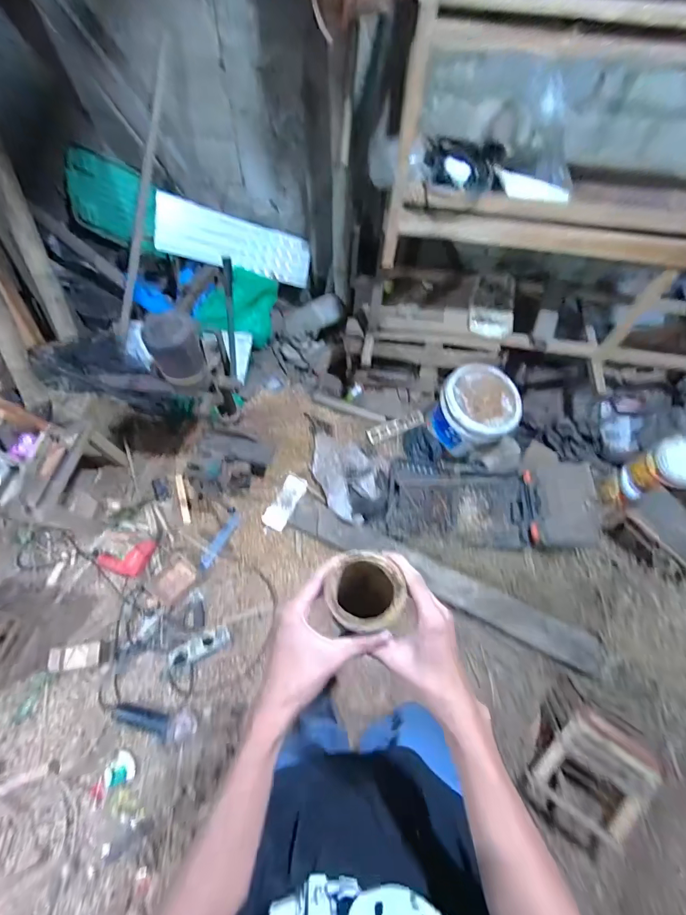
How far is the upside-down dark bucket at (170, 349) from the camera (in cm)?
106.2
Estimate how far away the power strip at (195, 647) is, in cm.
131.9
